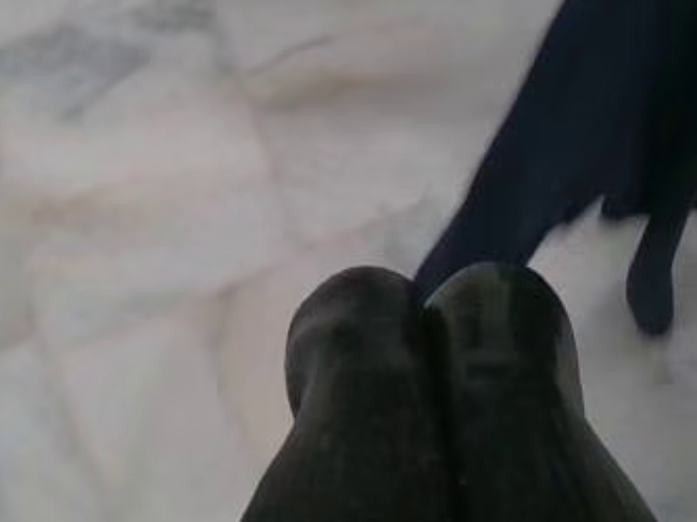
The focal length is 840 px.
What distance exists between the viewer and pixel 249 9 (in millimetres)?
884

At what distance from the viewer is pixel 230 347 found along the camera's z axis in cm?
77.7

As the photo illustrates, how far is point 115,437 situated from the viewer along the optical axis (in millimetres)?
771

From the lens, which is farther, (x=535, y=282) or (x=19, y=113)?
(x=19, y=113)

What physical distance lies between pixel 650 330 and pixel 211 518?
0.411 metres

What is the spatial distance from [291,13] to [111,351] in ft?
1.268

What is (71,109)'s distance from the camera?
2.897ft

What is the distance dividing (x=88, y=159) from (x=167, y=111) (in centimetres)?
9.5

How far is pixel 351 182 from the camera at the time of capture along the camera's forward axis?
80.9 cm

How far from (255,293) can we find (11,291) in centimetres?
25.2

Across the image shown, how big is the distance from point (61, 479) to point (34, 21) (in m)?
0.491

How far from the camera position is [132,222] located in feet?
2.740

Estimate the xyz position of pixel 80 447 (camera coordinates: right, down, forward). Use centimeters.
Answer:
(-24.8, 17.4, 77.5)

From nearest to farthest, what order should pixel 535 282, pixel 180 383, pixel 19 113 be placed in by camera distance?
pixel 535 282 < pixel 180 383 < pixel 19 113

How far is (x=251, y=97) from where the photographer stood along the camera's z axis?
33.61 inches

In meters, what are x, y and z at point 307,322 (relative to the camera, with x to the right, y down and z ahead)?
(-0.004, 0.007, 0.094)

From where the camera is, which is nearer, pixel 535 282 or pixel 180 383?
pixel 535 282

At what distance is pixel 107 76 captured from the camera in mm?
887

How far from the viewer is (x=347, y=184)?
80.8 cm

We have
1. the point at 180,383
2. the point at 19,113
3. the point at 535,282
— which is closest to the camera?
the point at 535,282

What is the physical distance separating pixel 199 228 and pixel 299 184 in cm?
10.6

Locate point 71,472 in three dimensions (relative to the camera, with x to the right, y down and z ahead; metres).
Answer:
(-0.254, 0.196, 0.769)
